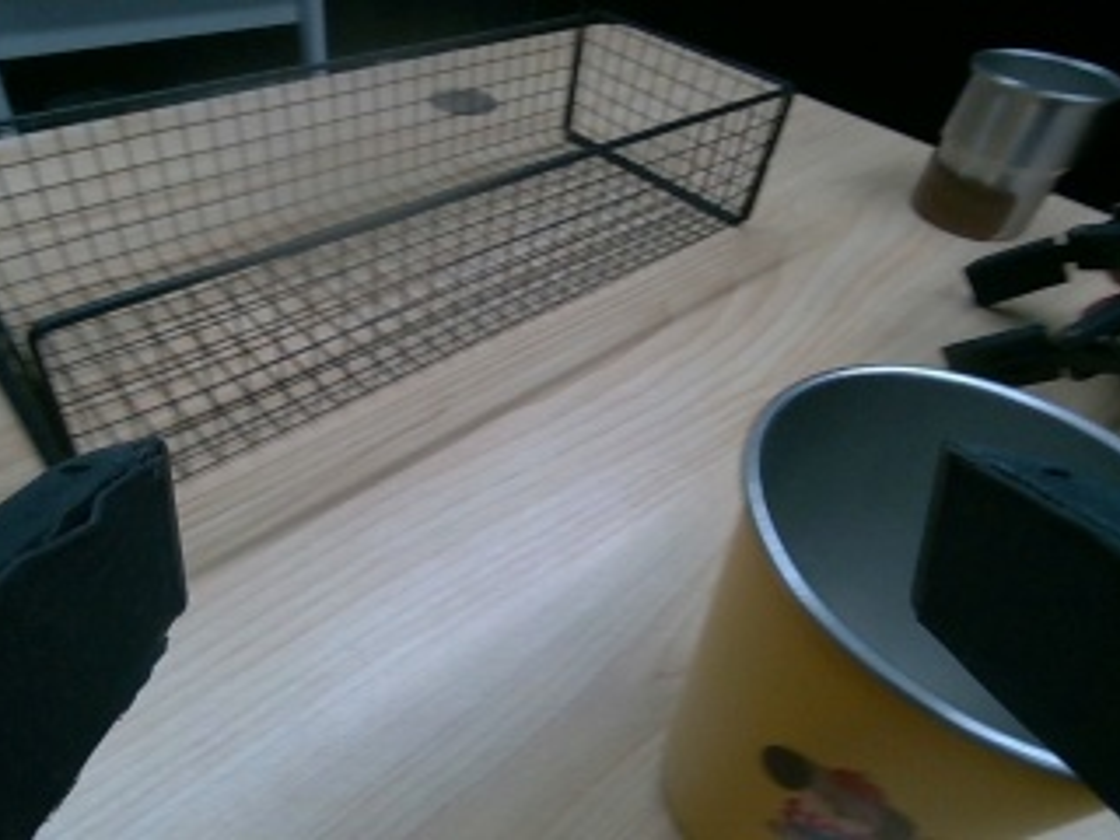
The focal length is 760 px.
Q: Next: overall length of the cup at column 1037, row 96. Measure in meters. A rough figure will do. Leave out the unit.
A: 0.10
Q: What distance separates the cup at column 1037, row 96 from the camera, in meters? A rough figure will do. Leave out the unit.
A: 0.38
